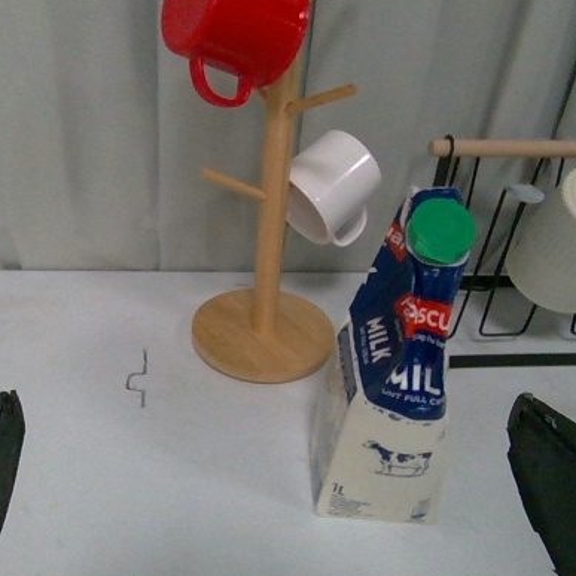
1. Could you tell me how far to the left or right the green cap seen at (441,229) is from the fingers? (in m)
Right by 0.103 m
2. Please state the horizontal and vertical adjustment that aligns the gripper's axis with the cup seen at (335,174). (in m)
Right by 0.095 m / down by 0.093 m
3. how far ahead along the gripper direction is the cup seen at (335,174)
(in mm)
354 mm
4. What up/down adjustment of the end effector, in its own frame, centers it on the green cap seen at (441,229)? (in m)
Down by 0.051 m
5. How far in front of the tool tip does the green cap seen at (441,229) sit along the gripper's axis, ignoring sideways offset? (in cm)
17.1 cm
